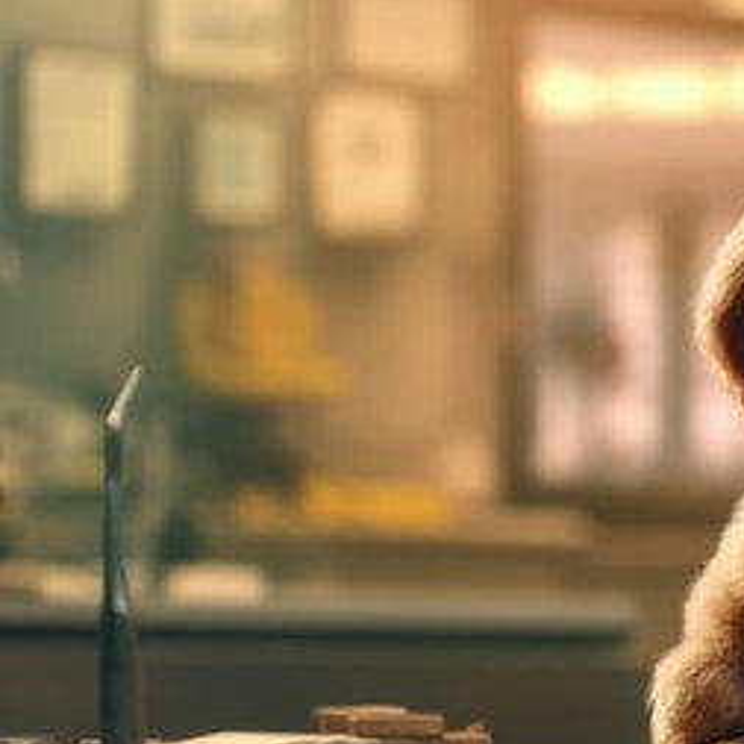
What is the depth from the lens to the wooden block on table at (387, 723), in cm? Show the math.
Opposite edges: (312, 720), (445, 720)
Real size across the view: about 7.1 cm
Size in pixels = 445 - 312 = 133 px
Focal length: about 4360 px
Distance = focal length * real size / size in pixels = 4360 * 7.1 / 133 = 232.8 cm
